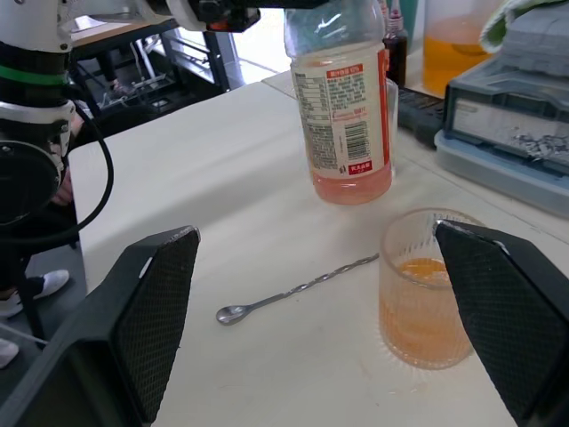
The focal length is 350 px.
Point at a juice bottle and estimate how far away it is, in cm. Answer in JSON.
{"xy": [336, 110], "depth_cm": 29.9}
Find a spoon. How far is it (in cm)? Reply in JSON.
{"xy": [232, 315], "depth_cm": 29.6}
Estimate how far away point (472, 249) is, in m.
0.083
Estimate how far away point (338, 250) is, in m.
0.337
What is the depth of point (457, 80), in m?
0.369
